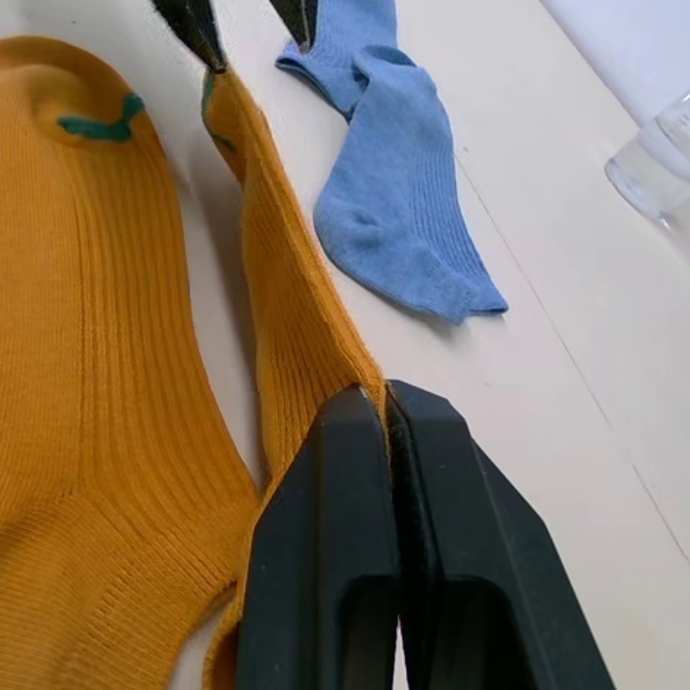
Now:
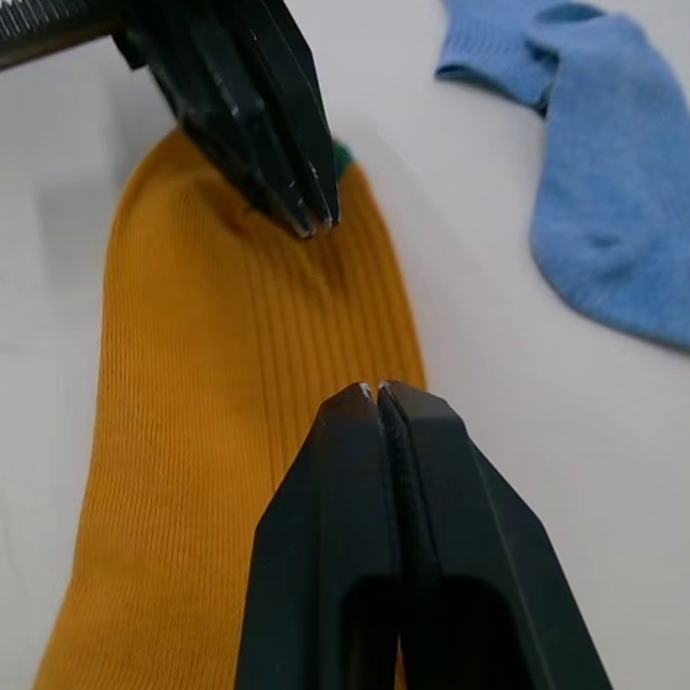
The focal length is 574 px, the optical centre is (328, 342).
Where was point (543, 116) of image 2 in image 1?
[348, 122]
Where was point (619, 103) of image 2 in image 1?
[405, 132]
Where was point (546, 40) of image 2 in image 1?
[365, 66]
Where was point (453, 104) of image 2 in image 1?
[284, 90]
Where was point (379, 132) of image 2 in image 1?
hidden
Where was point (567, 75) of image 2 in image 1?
[371, 96]
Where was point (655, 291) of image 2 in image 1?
[390, 263]
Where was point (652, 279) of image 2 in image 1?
[390, 255]
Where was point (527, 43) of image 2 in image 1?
[352, 64]
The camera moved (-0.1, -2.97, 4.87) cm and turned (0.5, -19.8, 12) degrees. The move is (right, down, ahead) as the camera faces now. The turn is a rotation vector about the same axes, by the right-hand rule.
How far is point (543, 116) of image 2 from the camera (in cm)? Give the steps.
In image 1: (348, 122)
Lens distortion: small
With the camera's turn undone = (348, 122) rotated by (-0.5, 19.8, -12) degrees = (505, 94)
Shift in x = 505 - 543 = -38 px
Pixels from centre = 505 - 328 = 177 px
Depth = (focal length * move right - pixels from centre * move ahead) / shift = (574 * (-0.1) - 177 * 4.87) / (-38) = (-57.4 - 861.99) / (-38) = -919.39 / (-38) = 24.2 cm
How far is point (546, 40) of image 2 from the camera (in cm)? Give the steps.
In image 1: (365, 66)
Lens distortion: small
With the camera's turn undone = (365, 66) rotated by (-0.5, 19.8, -12) degrees = (511, 30)
Shift in x = 511 - 546 = -35 px
Pixels from centre = 511 - 328 = 183 px
Depth = (focal length * move right - pixels from centre * move ahead) / shift = (574 * (-0.1) - 183 * 4.87) / (-35) = (-57.4 - 891.21) / (-35) = -948.61 / (-35) = 27.1 cm
